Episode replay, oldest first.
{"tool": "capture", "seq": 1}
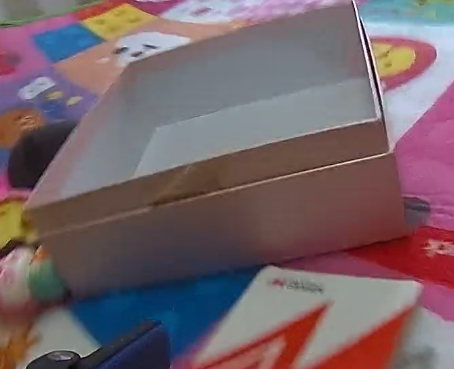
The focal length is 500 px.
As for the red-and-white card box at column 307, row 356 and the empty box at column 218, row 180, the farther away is the empty box.
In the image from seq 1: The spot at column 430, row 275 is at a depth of 21.3 cm.
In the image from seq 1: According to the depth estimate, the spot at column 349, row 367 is 17.7 cm from the camera.
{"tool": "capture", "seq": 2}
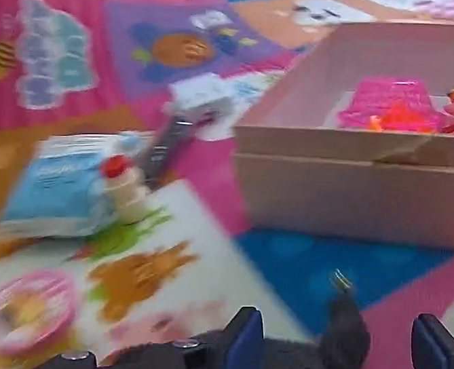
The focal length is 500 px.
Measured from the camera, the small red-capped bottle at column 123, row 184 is 34.0 cm away.
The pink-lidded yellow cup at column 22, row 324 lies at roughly 21.2 cm from the camera.
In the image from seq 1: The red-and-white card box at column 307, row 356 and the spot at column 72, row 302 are 17.0 cm apart.
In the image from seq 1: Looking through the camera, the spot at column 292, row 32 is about 38.6 cm away.
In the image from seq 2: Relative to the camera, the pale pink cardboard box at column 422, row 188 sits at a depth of 23.6 cm.
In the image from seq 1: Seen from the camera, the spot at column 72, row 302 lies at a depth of 30.1 cm.
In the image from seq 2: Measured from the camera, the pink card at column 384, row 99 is 34.3 cm away.
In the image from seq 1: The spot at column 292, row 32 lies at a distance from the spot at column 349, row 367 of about 28.2 cm.
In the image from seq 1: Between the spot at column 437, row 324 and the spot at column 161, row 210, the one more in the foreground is the spot at column 437, row 324.
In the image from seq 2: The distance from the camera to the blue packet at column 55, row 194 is 34.1 cm.
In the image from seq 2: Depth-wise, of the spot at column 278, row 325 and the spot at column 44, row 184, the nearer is the spot at column 278, row 325.
